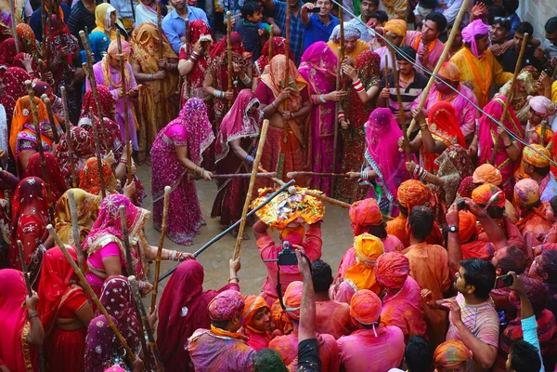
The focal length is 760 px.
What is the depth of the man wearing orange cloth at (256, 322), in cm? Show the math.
Opposite edges: (256, 295), (256, 350)
Actual size ≈ 34.7 cm
Size in the image = 350 - 295 = 55 px
Depth = focal length * actual size / size in the image = 760 * 34.7 / 55 = 479.5 cm
